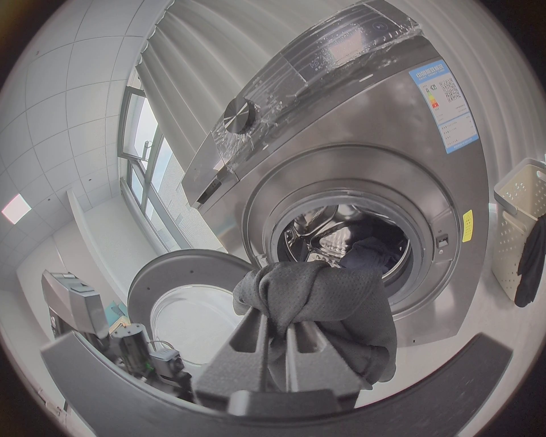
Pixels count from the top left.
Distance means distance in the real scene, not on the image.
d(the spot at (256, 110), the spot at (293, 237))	21 in
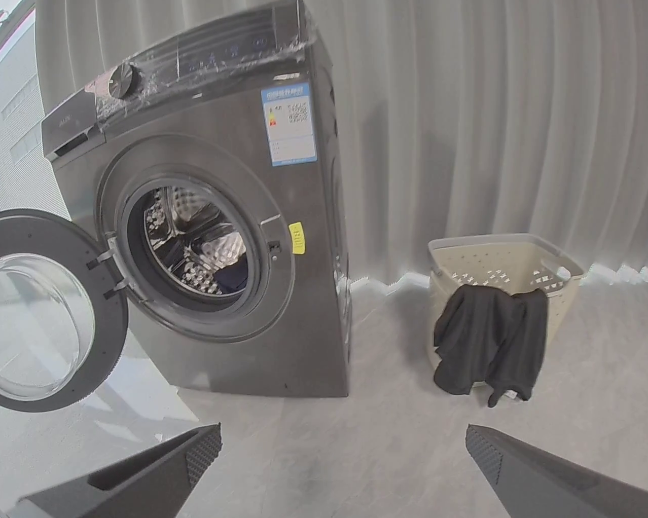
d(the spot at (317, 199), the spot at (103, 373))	25 in
